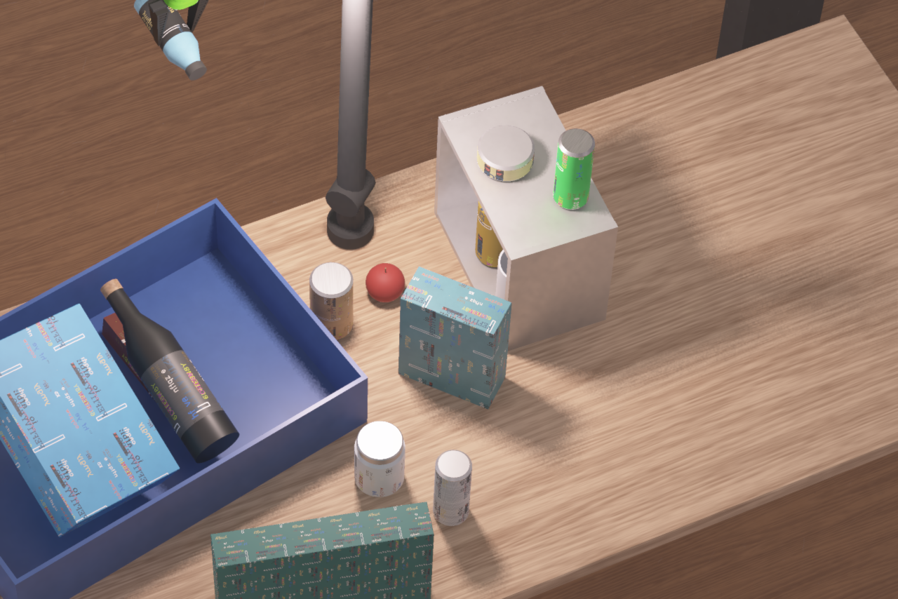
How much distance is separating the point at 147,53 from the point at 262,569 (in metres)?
1.990

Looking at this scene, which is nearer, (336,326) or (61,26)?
(336,326)

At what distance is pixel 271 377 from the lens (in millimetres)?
4344

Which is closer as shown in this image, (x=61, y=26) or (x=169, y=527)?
(x=169, y=527)

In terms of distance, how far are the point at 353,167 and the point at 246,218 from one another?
119.6 centimetres

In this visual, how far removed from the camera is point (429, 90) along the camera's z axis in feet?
18.693

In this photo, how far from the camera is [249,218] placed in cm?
550.5

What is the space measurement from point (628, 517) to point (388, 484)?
35.8cm

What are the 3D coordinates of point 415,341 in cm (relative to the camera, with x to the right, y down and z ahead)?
(-4.9, 6.3, 426.7)

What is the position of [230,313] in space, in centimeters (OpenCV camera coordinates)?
(-33.5, 2.2, 440.7)

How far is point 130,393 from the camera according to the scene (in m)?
4.163

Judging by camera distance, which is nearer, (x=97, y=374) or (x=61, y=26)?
(x=97, y=374)

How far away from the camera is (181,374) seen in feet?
13.767

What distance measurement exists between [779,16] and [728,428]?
4.795 feet

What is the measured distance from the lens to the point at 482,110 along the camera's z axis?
4346 millimetres

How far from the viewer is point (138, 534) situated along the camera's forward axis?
4.112 metres

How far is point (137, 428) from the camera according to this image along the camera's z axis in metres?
4.145
